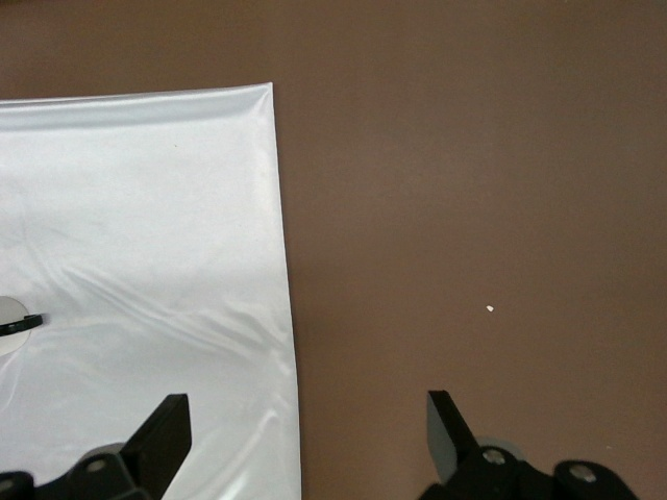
estimated depth of the mug @ (9, 319):
594 mm.
the point at (117, 361) depth (from camera):
616 mm.
the point at (638, 239) distance from viewpoint:
596 mm.
the point at (268, 268) distance to camera:
602 mm.
the point at (411, 443) depth:
629 mm.
line length the mug @ (9, 319) to the point at (268, 268):
392 mm.
the point at (366, 349) depth value:
615 mm.
